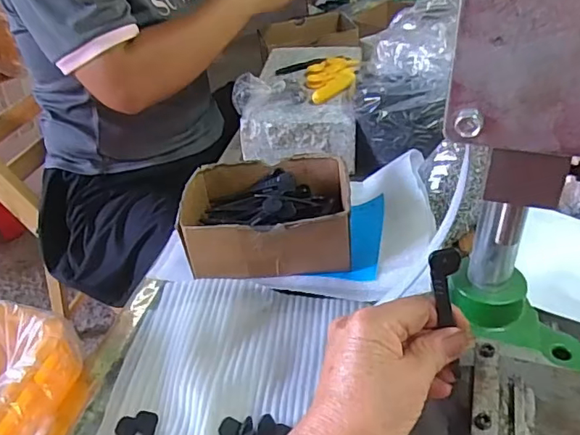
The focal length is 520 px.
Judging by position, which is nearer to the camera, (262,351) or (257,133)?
(262,351)

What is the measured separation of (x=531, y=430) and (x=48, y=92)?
0.735 meters

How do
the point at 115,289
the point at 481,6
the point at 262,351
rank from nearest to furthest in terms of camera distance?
the point at 481,6 → the point at 262,351 → the point at 115,289

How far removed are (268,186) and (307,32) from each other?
0.438m

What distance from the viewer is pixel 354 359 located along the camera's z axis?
0.927ft

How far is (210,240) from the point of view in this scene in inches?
18.90

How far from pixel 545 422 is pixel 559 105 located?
22.4cm

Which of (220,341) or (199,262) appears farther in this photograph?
(199,262)

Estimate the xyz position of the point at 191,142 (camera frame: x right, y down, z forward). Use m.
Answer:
(-0.162, -0.123, 0.855)

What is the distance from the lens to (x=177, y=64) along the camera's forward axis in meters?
0.648

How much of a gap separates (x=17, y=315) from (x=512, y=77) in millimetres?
421

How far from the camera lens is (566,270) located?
466mm

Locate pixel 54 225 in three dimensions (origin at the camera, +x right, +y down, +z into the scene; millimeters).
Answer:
(-372, 13, 813)

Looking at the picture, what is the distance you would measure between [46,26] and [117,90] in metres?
0.106

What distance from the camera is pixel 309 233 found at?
47.5cm

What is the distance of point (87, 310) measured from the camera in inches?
46.55

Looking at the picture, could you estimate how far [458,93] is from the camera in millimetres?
215

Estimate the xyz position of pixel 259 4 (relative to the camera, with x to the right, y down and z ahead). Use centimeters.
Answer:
(-4.1, -28.3, 69.7)

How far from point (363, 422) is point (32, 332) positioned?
0.308 meters

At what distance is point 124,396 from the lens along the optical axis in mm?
414

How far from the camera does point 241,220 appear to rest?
0.514 meters

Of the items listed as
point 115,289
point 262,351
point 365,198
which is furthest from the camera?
point 115,289

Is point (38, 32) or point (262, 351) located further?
point (38, 32)
